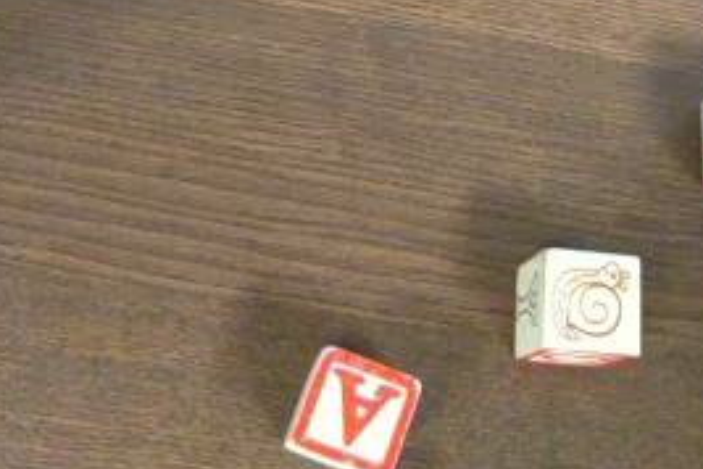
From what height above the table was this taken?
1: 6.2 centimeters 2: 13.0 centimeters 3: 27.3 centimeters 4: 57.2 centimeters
3
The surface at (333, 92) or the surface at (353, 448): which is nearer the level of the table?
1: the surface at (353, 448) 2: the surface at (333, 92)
2
